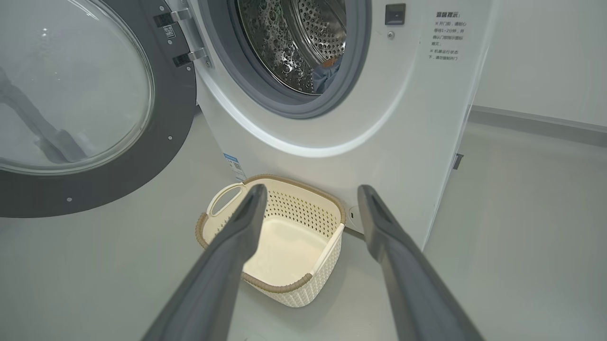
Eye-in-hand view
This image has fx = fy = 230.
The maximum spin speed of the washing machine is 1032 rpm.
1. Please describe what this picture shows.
A white front-loading washing machine stands with its round door open, and a cream basket sits on the floor in front of it between the two jaws of a gripper.
2. I'd like the distance from the camera to the basket seen at (294, 299).
~40.8 cm
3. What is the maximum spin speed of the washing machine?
The maximum spin speed of the washing machine is 1032 rpm.
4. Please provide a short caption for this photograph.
Basket beside an open washing machine
5. How far is the point seen at (536, 123) from me, looking through this camera?
~71.2 cm
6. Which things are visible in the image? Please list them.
Washing machine, open door, basket, gripper jaws, floor, wall
